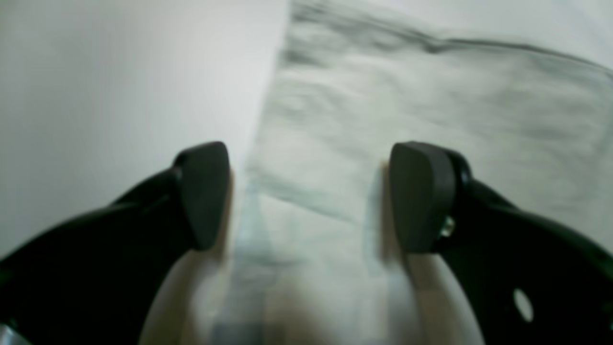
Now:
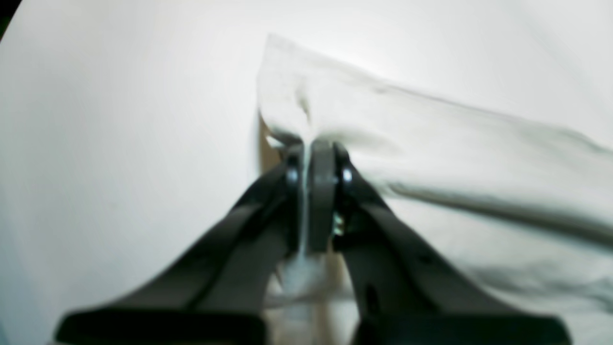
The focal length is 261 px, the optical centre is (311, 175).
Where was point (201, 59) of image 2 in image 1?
[164, 63]
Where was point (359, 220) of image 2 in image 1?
on the gripper
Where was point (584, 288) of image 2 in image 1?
out of view
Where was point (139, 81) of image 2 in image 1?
[90, 95]
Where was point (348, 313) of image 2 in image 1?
out of view
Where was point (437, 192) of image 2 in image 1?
hidden
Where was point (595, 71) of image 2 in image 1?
out of view
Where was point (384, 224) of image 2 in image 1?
on the gripper
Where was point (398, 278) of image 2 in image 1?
on the gripper
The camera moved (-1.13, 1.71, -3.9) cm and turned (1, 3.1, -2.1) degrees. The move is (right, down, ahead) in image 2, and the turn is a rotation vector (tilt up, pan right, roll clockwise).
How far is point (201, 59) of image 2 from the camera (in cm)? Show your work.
Match in image 1: (164, 63)
Lens distortion: small
With the camera's turn undone = (164, 63) rotated by (-1, -3.1, 2.1) degrees = (150, 59)
Disparity in x = 150 - 201 = -51 px
Pixels from centre = 150 - 311 = -161 px
Depth = (focal length * move right - pixels from centre * move ahead) / disparity = (261 * (-1.13) - (-161) * (-3.9)) / (-51) = (-294.93 - 627.9) / (-51) = -922.83 / (-51) = 18.1 cm
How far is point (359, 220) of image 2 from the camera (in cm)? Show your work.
Match in image 1: it moves with the camera, so can't triangulate
Depth by eye ~ 8.6 cm
